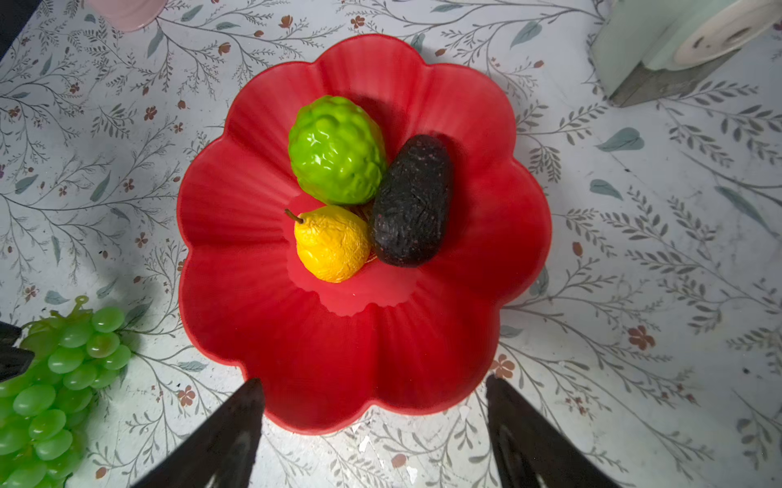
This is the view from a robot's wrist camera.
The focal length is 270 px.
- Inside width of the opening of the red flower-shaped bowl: 0.24 m
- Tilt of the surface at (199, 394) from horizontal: 0°
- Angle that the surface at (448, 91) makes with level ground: 50°
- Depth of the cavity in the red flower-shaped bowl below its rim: 0.05 m
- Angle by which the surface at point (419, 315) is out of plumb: 56°
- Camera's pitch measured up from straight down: 14°
